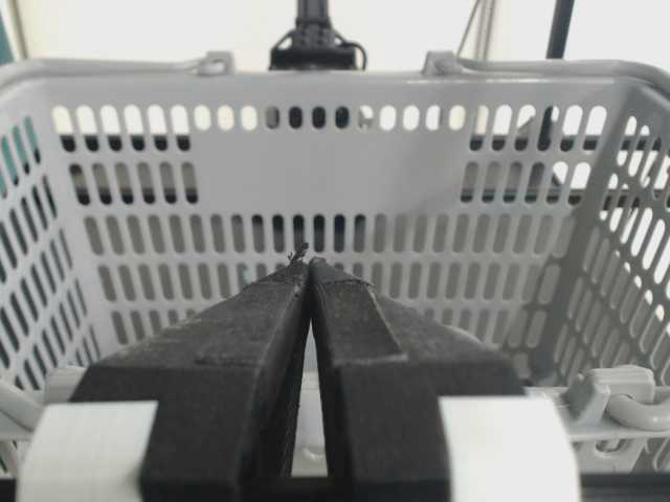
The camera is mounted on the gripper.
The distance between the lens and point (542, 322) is 55 cm.
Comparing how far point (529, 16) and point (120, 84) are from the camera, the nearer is point (120, 84).
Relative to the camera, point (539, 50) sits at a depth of 136 cm.
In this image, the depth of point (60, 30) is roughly 128 cm.
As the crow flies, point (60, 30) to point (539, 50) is 96 cm.
